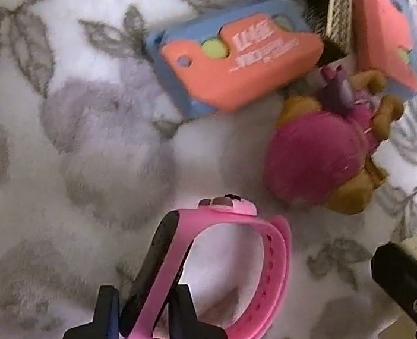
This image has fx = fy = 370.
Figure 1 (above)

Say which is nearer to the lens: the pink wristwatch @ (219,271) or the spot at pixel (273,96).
Pretty sure it's the pink wristwatch @ (219,271).
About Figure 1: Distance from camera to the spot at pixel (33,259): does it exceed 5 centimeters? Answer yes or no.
Yes.
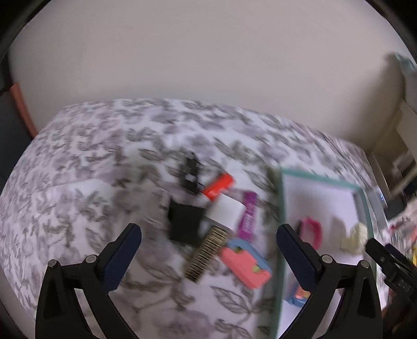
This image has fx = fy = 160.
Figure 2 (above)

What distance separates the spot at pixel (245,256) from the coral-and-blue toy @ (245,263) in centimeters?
Approximately 1.0 centimeters.
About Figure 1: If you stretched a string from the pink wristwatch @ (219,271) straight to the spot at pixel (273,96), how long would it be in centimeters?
Estimated: 7.9 centimeters.
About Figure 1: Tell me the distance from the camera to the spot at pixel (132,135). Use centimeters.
14.0 centimeters from the camera.
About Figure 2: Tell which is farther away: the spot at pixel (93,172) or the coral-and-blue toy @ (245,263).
Looks like the spot at pixel (93,172).
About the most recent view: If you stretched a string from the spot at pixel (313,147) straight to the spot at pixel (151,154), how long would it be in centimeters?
About 37.4 centimeters.
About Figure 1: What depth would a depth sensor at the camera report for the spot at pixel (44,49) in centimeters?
Around 13.7 centimeters.
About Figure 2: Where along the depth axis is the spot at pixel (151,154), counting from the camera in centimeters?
Maybe 29.2 centimeters.
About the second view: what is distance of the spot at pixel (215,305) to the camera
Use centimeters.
It's about 15.6 centimeters away.
